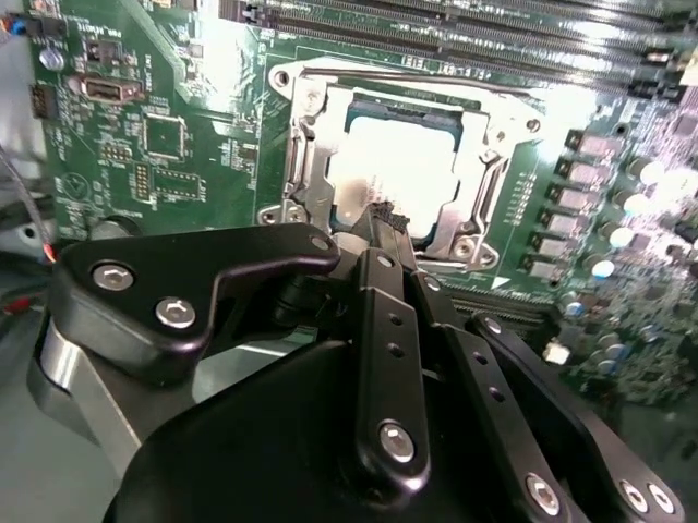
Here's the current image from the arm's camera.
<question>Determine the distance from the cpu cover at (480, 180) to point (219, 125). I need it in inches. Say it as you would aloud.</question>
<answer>four inches</answer>
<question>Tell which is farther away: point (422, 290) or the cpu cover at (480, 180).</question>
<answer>the cpu cover at (480, 180)</answer>
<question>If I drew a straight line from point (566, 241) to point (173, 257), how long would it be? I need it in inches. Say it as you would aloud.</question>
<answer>six inches</answer>
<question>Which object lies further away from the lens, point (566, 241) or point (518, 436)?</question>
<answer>point (566, 241)</answer>
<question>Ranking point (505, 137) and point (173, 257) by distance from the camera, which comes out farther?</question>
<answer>point (505, 137)</answer>
